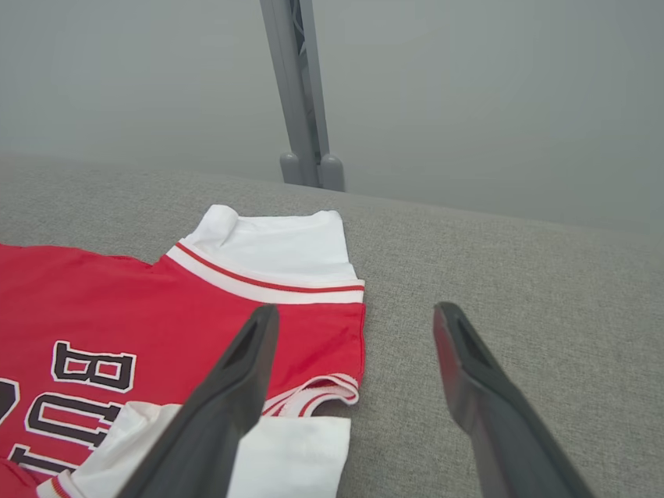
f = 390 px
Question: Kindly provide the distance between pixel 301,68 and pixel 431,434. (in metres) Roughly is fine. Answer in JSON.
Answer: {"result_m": 0.55}

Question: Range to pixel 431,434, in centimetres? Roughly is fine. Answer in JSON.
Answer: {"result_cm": 19}

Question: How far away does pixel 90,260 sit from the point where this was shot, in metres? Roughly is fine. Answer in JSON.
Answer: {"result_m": 0.30}

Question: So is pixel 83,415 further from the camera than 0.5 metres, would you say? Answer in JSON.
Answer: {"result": false}

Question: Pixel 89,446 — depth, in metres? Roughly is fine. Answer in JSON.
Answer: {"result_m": 0.20}

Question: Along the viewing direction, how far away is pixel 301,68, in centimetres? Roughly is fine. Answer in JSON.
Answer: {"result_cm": 59}

